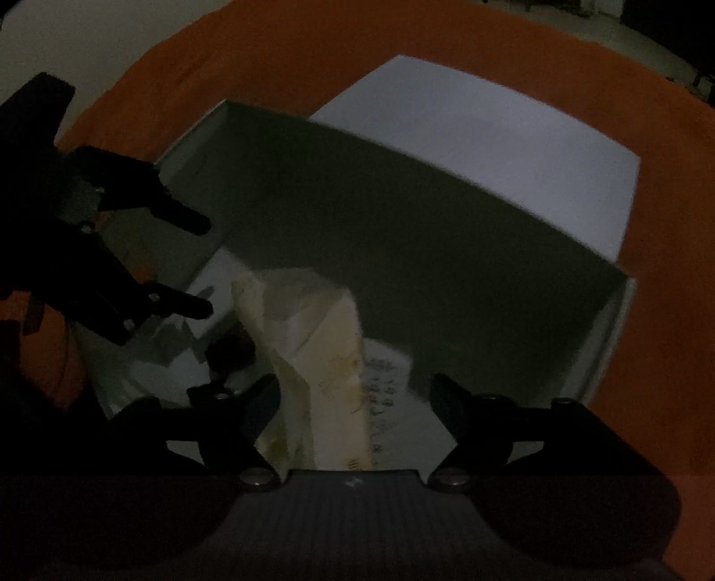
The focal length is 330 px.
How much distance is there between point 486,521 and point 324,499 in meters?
0.030

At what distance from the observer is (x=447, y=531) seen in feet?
0.147

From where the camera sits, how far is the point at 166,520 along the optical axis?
41 mm

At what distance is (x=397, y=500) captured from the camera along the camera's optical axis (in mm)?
54

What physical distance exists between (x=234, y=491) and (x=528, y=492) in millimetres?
57

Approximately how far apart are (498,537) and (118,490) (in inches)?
2.77

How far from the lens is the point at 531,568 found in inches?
1.27

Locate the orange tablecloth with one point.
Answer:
[670, 357]

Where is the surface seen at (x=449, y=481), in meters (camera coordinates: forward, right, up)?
(0.058, 0.017, -0.035)

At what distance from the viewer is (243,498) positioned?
0.052 m

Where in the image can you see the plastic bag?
(313, 357)

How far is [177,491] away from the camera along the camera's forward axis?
4.9 cm

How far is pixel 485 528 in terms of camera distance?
0.044 m

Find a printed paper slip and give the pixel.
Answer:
[384, 384]

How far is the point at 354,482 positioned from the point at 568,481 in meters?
0.045

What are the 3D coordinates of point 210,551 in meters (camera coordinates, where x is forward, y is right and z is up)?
(0.037, -0.023, -0.038)

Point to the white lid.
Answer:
[492,147]

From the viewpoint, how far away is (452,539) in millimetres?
43
